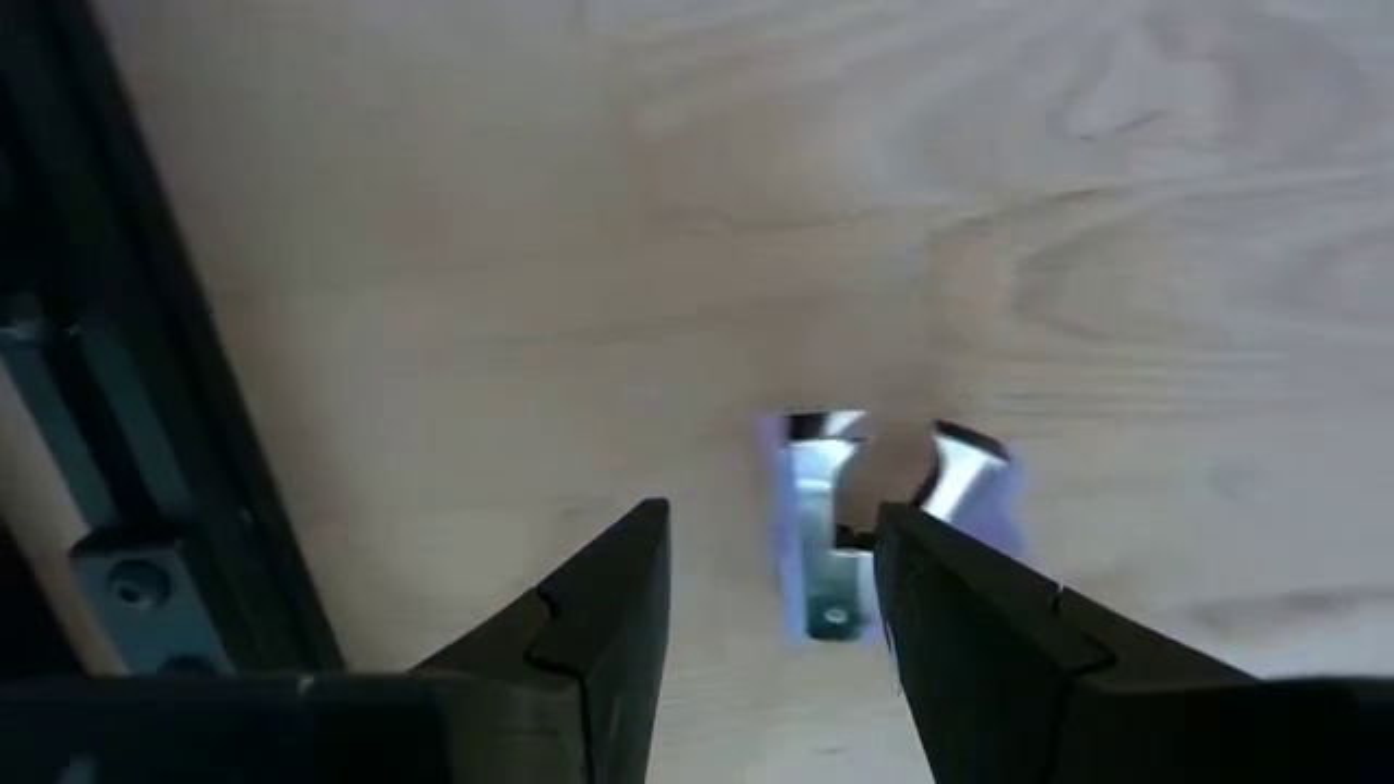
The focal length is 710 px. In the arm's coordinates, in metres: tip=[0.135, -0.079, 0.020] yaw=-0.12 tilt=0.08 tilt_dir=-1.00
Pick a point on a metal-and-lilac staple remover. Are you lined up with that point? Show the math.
Metal-and-lilac staple remover: at (824, 534)
Spot straight below the gripper: (745, 426)
Offset right in the image: about 0.014 m
Offset up in the image: about -0.017 m
Image right, in the arm's axes = (cos(yaw), sin(yaw)) = (cos(-0.12), sin(-0.12)) = (0.993, -0.120)
Image up, in the arm's axes = (-sin(yaw), cos(yaw)) = (0.120, 0.993)
Move = offset right * image right + offset up * image up = 0.014 * (0.993, -0.120) + (-0.017) * (0.120, 0.993) = (0.012, -0.019) m
Goal = tip + move = (0.135, -0.079) + (0.012, -0.019) = (0.147, -0.098) m
Distance to move = sqrt(0.012^2 + (-0.019)^2) = 0.022 m
Lined up (within 0.02 m)? 0.022 >= 0.02, so no
